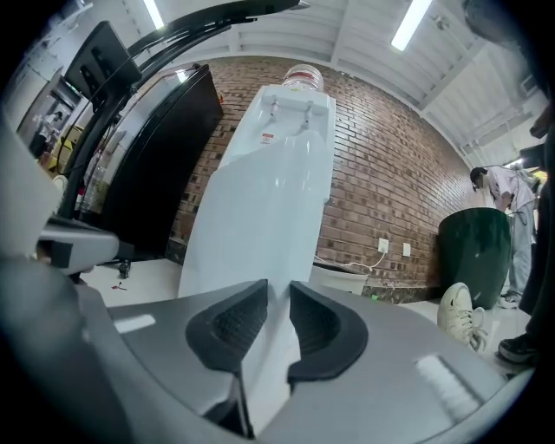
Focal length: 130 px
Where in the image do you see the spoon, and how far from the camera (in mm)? no spoon visible
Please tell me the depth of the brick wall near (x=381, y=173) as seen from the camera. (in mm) 779 mm
